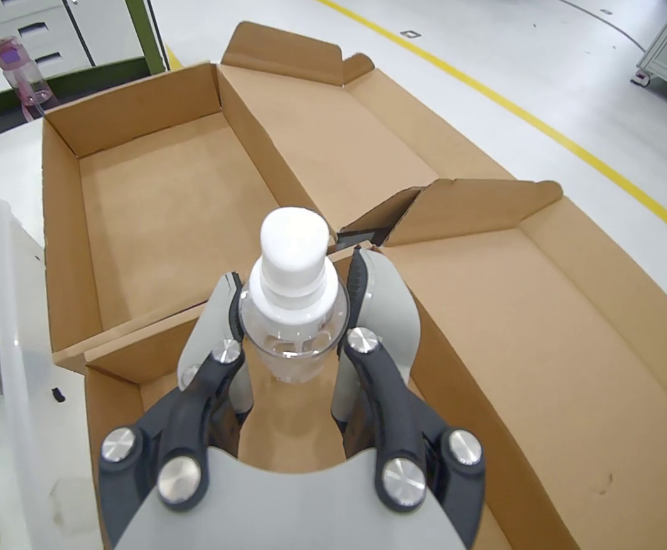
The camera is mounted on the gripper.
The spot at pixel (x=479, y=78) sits 172 cm from the camera.
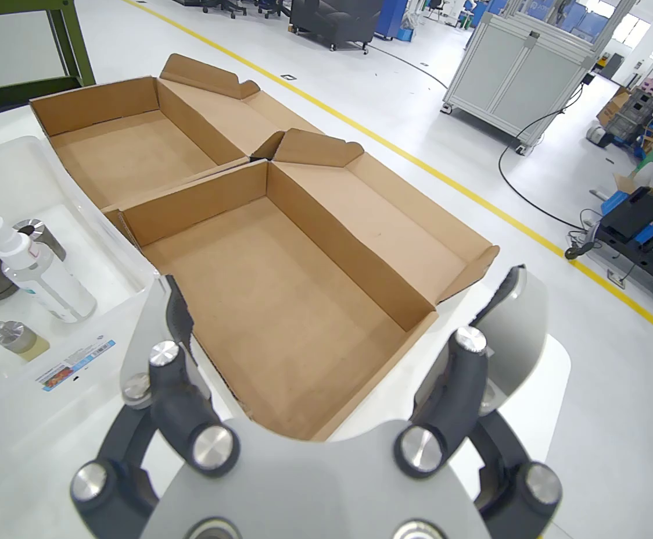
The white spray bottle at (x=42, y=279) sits 25 cm from the camera.
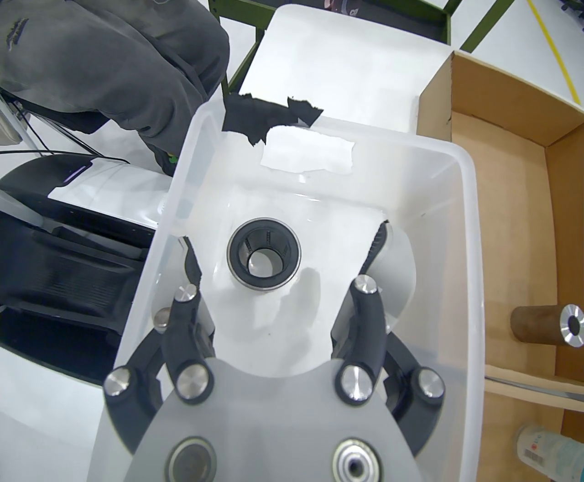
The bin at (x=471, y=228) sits 13 cm from the camera.
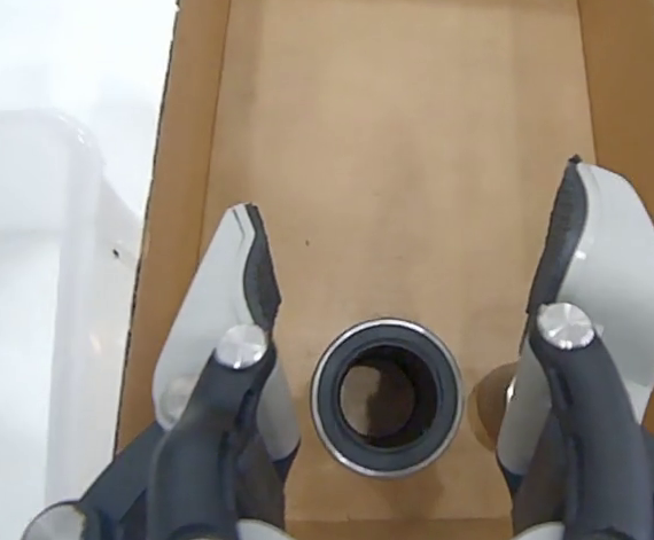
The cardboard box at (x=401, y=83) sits 29 cm from the camera.
